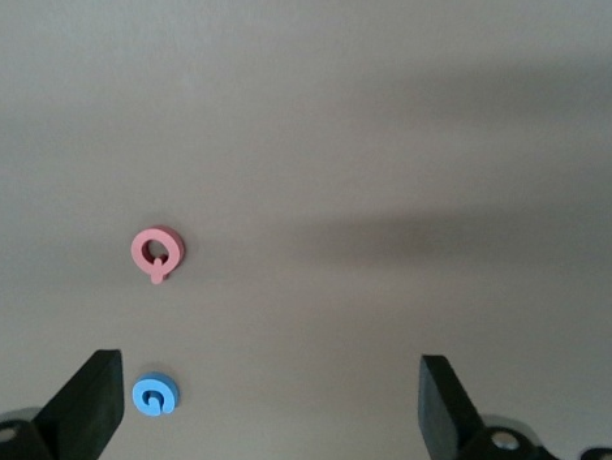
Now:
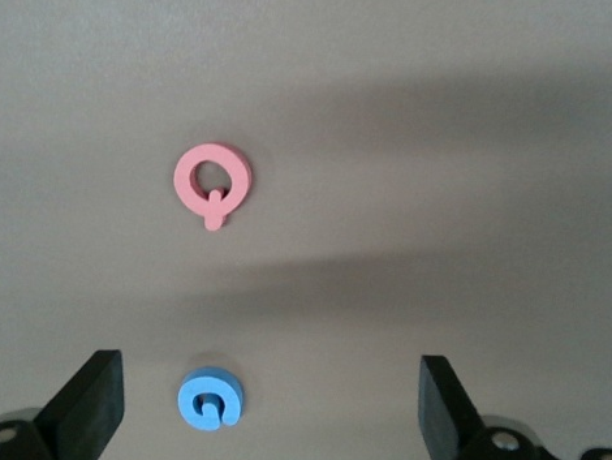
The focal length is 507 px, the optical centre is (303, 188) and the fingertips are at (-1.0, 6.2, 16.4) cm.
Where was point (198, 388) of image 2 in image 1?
[145, 387]
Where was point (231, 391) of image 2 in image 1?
[168, 390]
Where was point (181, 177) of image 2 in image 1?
[136, 249]
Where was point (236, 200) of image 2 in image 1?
[172, 265]
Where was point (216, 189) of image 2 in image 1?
[159, 257]
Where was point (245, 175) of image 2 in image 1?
[178, 250]
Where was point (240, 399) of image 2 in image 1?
[175, 395]
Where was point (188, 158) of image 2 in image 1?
[140, 237]
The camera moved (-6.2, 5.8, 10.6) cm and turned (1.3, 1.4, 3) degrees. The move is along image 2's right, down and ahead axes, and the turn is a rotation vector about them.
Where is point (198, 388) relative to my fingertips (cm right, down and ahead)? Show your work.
Same point in image 1: (145, 387)
Lens distortion: small
Without the rotation = (145, 387) rotated by (-1.3, -1.4, -3) degrees = (141, 411)
Parallax in x = 141 - 198 = -57 px
Pixels from centre = 141 - 303 = -162 px
Depth = (focal length × move right - pixels from centre × move ahead) / parallax = (507 × (-6.2) - (-162) × 10.6) / (-57) = (-3143.4 - (-1717.2)) / (-57) = -1426.2 / (-57) = 25.0 cm
Right of the camera = (x - centre x) × depth / focal length = (198 - 303) × 25.0 / 507 = -5.2 cm
Down from the camera = (y - centre y) × depth / focal length = (388 - 188) × 25.0 / 507 = 9.9 cm
From the fingertips = (right, down, depth) - fingertips = (-5.2, 9.9, 25.0) - (-1.0, 6.2, 16.4) = (-4.2, 3.7, 8.6) cm
Is that point where the fingertips would close? no
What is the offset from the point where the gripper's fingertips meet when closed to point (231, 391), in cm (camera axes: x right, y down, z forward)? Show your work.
Same point in image 1: (168, 390)
Lens distortion: small
Without the rotation = (168, 390) rotated by (-1.3, -1.4, -3) degrees = (165, 412)
Parallax in x = 165 - 231 = -66 px
Pixels from centre = 165 - 303 = -138 px
Depth = (focal length × move right - pixels from centre × move ahead) / parallax = (507 × (-6.2) - (-138) × 10.6) / (-66) = (-3143.4 - (-1462.8)) / (-66) = -1680.6 / (-66) = 25.5 cm
Right of the camera = (x - centre x) × depth / focal length = (231 - 303) × 25.5 / 507 = -3.6 cm
Down from the camera = (y - centre y) × depth / focal length = (391 - 188) × 25.5 / 507 = 10.2 cm
From the fingertips = (right, down, depth) - fingertips = (-3.6, 10.2, 25.5) - (-1.0, 6.2, 16.4) = (-2.6, 4.0, 9.1) cm
Is that point where the fingertips would close? no
